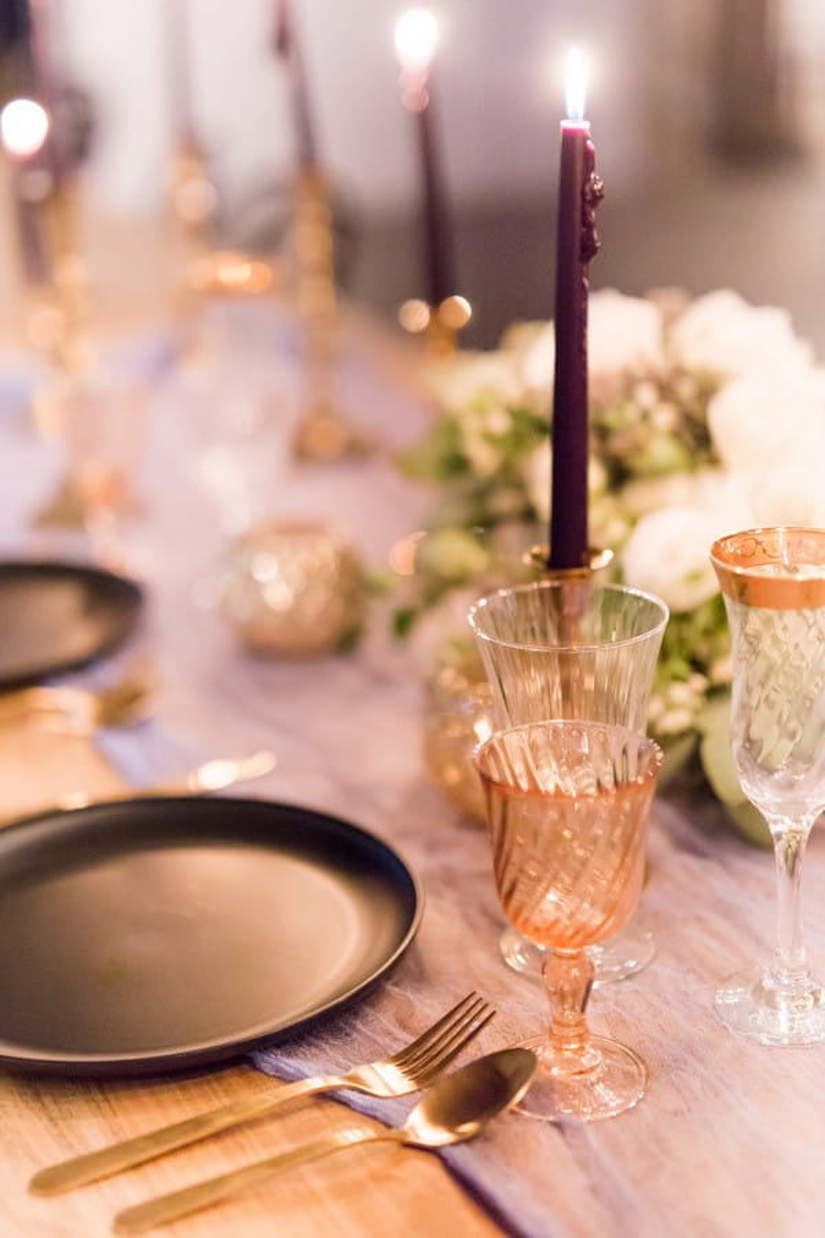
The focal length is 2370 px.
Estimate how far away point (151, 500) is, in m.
1.815
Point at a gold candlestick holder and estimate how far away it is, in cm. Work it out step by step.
Pixel: (61, 339)
Endpoints: (58, 526), (63, 176)
Size in the image = √((63 − 58)² + (526 − 176)²) = 350 px
Physical size ≈ 25.6 cm
Depth = focal length × physical size / size in the image = 2370 × 25.6 / 350 = 173.3 cm
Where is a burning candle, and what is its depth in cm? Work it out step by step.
Pixel: (574, 328)
Endpoints: (569, 567), (578, 55)
Size in the image = √((578 − 569)² + (567 − 55)²) = 512 px
Physical size ≈ 22.0 cm
Depth = focal length × physical size / size in the image = 2370 × 22.0 / 512 = 101.8 cm
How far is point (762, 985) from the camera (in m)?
1.003
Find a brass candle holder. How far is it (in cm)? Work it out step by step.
Pixel: (321, 329)
Endpoints: (307, 169), (329, 461)
Size in the image = √((329 − 307)² + (461 − 169)²) = 293 px
Physical size ≈ 23.1 cm
Depth = focal length × physical size / size in the image = 2370 × 23.1 / 293 = 186.8 cm
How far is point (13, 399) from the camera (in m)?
2.159
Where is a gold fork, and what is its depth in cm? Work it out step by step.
Pixel: (235, 1113)
Endpoints: (29, 1187), (491, 1014)
Size in the image = √((491 − 29)² + (1187 − 1014)²) = 493 px
Physical size ≈ 19.5 cm
Depth = focal length × physical size / size in the image = 2370 × 19.5 / 493 = 93.7 cm
